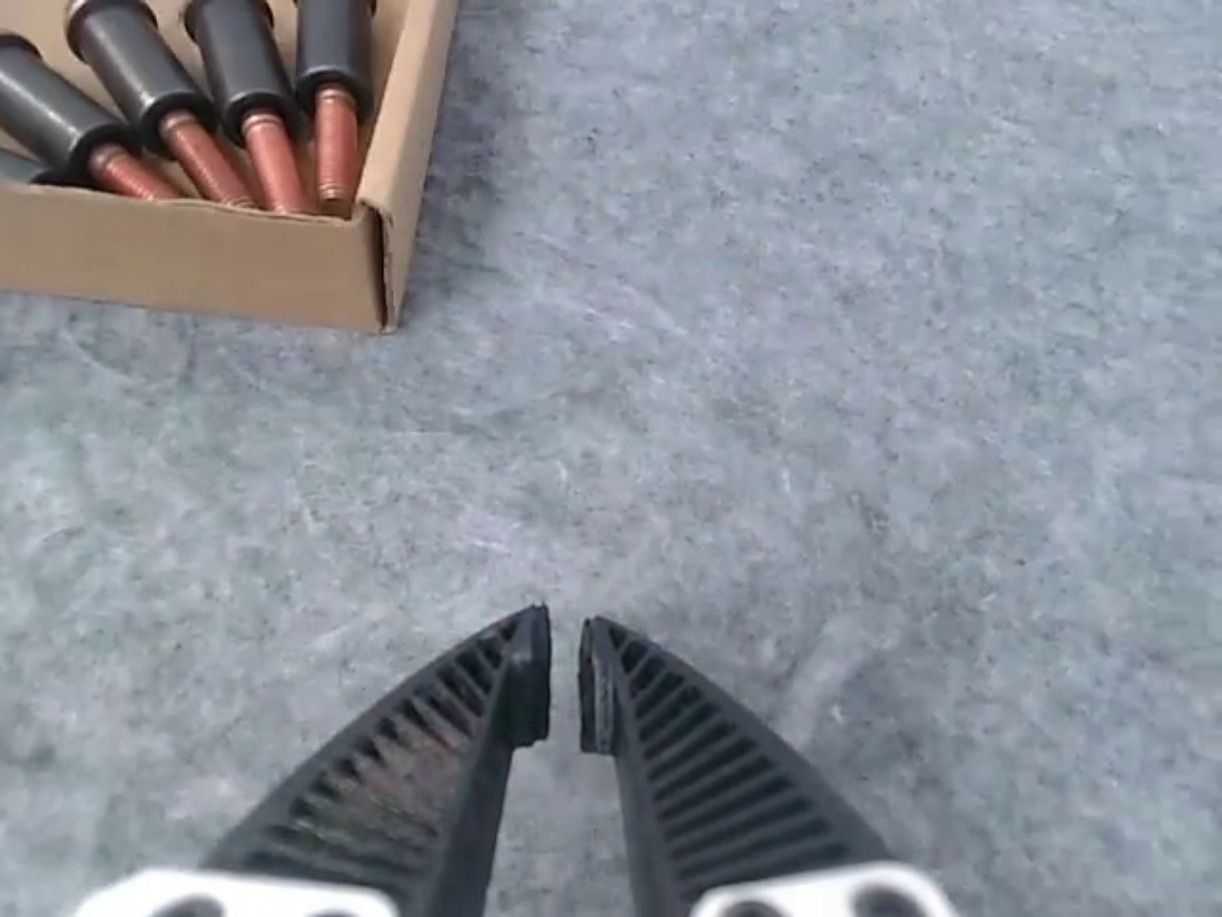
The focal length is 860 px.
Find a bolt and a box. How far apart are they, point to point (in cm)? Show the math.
Bolt: pixel (117, 39), depth ≈ 18.6 cm
Box: pixel (184, 256), depth ≈ 16.4 cm
Gap across the image ≈ 5.9 cm
Depth gap = 18.6 - 16.4 = 2.2 cm
Straight-line distance = sqrt(gap across the image^2 + depth gap^2) = sqrt(5.9^2 + 2.2^2) = 6.3 cm
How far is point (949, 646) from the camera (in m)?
0.170
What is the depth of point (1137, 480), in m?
0.193
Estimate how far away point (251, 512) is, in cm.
16.5
